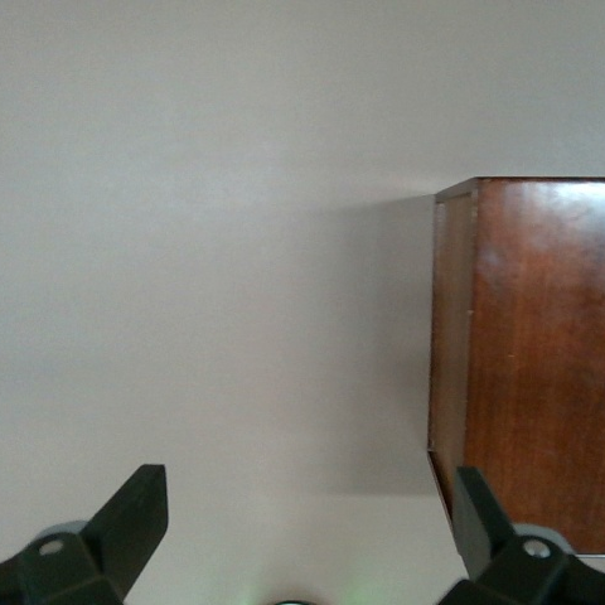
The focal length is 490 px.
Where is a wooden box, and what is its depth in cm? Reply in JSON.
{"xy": [586, 309], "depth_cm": 41.4}
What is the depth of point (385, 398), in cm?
65.4
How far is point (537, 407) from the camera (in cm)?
42.9
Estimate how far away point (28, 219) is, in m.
0.63
